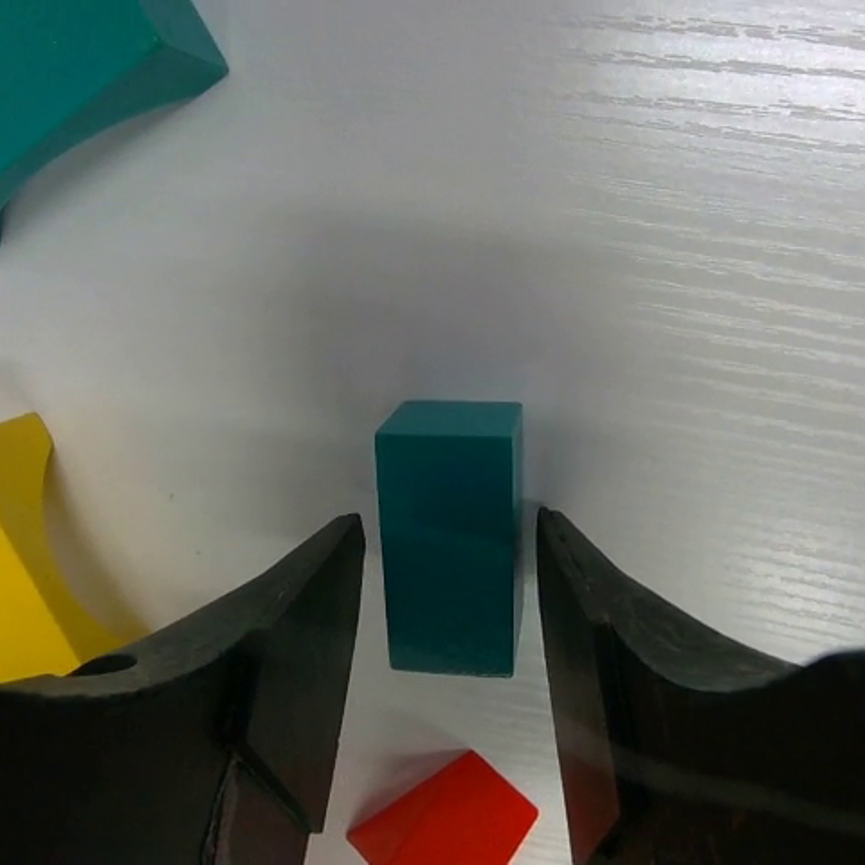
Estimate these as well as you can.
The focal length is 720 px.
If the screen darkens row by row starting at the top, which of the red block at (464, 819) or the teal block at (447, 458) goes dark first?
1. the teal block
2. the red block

1.

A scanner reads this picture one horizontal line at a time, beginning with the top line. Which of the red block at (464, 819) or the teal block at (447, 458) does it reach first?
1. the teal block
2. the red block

1.

